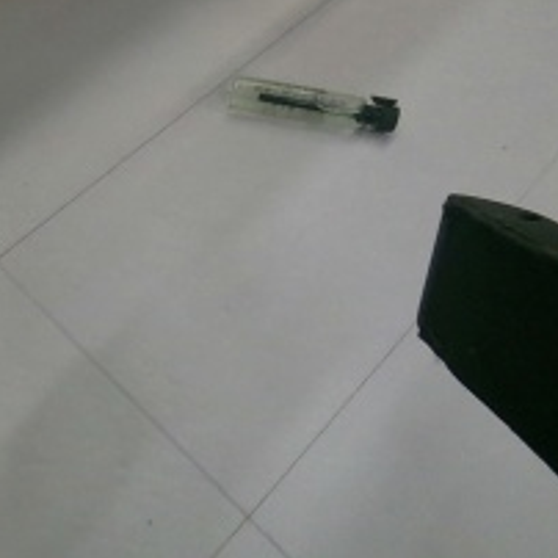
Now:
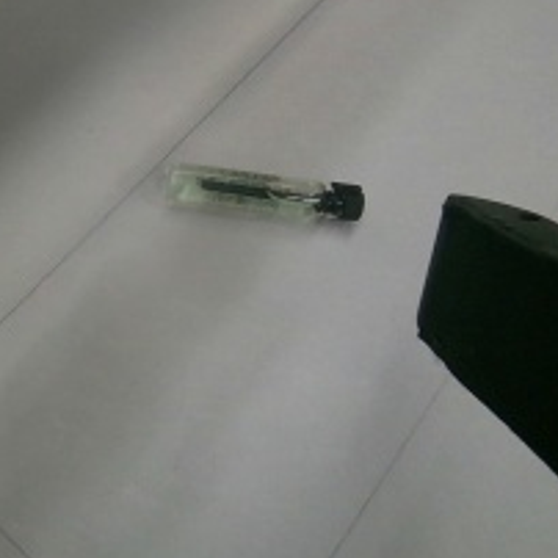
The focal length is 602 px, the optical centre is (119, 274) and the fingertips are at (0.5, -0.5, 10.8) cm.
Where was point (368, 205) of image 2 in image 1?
[402, 119]
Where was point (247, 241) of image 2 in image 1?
[295, 147]
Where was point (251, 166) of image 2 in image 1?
[303, 81]
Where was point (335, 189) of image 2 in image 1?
[375, 102]
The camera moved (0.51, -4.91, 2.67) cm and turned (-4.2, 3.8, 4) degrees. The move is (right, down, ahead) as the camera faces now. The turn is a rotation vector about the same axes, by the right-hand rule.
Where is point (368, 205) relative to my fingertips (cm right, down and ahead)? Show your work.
In image 1: (402, 119)
Lens distortion: small
With the camera's turn undone = (402, 119) rotated by (4.2, -3.8, -4) degrees = (348, 58)
Parallax in y = 58 - 205 = -147 px
Pixels from centre = 58 - 274 = -216 px
Depth = (focal length · move down - pixels from centre · move ahead) / parallax = (602 · (-4.91) - (-216) · 2.67) / (-147) = (-2955.82 - (-576.72)) / (-147) = -2379.1 / (-147) = 16.2 cm
Right of the camera = (x - centre x) · depth / focal length = (368 - 119) · 16.2 / 602 = 6.7 cm
Down from the camera = (y - centre y) · depth / focal length = (205 - 274) · 16.2 / 602 = -1.9 cm
From the fingertips = (right, down, depth) - fingertips = (6.7, -1.9, 16.2) - (0.5, -0.5, 10.8) = (6.2, -1.4, 5.4) cm
Would the fingertips close on that exact spot? no
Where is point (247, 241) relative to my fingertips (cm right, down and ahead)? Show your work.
In image 1: (295, 147)
Lens distortion: small
With the camera's turn undone = (295, 147) rotated by (4.2, -3.8, -4) degrees = (245, 92)
Parallax in y = 92 - 241 = -149 px
Pixels from centre = 92 - 274 = -182 px
Depth = (focal length · move down - pixels from centre · move ahead) / parallax = (602 · (-4.91) - (-182) · 2.67) / (-149) = (-2955.82 - (-485.94)) / (-149) = -2469.88 / (-149) = 16.6 cm
Right of the camera = (x - centre x) · depth / focal length = (247 - 119) · 16.6 / 602 = 3.5 cm
Down from the camera = (y - centre y) · depth / focal length = (241 - 274) · 16.6 / 602 = -0.9 cm
From the fingertips = (right, down, depth) - fingertips = (3.5, -0.9, 16.6) - (0.5, -0.5, 10.8) = (3.0, -0.4, 5.8) cm
Would the fingertips close on that exact spot? no
